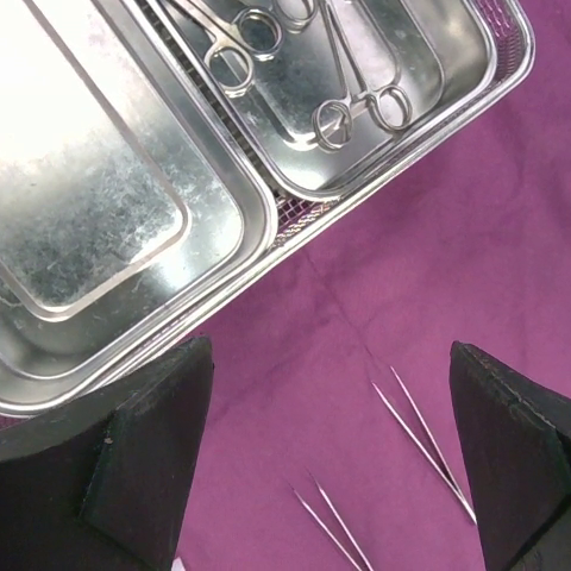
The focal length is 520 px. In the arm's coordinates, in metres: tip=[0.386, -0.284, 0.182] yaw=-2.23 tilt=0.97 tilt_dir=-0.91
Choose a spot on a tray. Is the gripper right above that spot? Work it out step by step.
Tray: pixel (55, 202)
Where the gripper would land: (241, 333)
Offset right in the picture ≈ -0.097 m
Offset up in the picture ≈ 0.069 m
Picture right, in the arm's axes = (cos(yaw), sin(yaw)) = (cos(-2.23), sin(-2.23)) = (-0.612, -0.790)
Picture up, in the arm's axes = (-sin(yaw), cos(yaw)) = (0.790, -0.612)
Move = offset right × picture right + offset up × picture up = -0.097 × (-0.612, -0.790) + 0.069 × (0.790, -0.612) = (0.114, 0.034) m
New position = tip + move = (0.386, -0.284) + (0.114, 0.034) = (0.500, -0.250) m
Length of the move = √(0.114² + 0.034²) = 0.119 m
Lined up (within 0.02 m)? 0.119 ≥ 0.02, so no
